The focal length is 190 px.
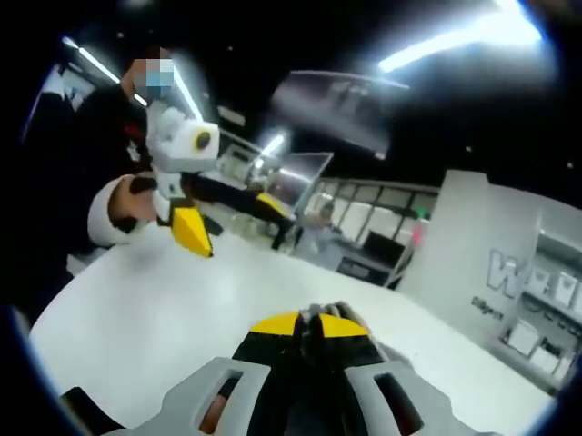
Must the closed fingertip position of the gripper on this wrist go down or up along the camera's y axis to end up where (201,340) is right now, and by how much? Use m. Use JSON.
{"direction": "down", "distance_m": 0.063}

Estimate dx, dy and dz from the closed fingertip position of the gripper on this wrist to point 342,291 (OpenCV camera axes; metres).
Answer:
(0.107, 0.146, 0.434)

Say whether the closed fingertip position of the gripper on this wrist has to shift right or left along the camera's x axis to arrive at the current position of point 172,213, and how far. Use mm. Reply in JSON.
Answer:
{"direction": "left", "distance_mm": 131}

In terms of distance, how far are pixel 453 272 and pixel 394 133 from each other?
2.372m

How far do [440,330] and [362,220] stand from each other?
4250 mm

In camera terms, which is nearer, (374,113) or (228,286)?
(228,286)

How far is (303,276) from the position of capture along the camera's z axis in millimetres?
532

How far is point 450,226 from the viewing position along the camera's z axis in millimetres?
2130

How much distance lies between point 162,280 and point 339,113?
71.3 centimetres

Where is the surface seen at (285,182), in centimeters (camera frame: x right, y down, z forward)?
(-7.3, -17.2, 74.6)

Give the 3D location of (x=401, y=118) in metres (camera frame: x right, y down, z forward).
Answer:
(0.334, -0.368, 0.524)

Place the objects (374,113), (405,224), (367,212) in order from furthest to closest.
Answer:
(367,212)
(405,224)
(374,113)

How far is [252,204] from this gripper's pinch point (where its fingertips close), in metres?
0.157

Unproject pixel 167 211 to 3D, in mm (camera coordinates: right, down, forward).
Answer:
(-127, -14, 147)

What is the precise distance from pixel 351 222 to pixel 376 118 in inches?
178.44

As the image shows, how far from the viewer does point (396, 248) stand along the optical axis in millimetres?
3111

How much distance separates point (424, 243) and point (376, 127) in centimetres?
243.2

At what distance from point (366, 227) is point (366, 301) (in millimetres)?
4144

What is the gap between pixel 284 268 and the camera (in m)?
0.518

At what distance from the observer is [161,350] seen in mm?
108

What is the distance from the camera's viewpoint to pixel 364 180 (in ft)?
16.336

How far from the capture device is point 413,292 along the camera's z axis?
2.292 meters

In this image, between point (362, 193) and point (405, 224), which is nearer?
point (405, 224)

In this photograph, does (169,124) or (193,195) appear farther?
(193,195)

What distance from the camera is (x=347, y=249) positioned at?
2338 millimetres

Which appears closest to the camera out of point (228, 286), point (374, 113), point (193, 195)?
point (193, 195)

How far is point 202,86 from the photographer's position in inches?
113.77
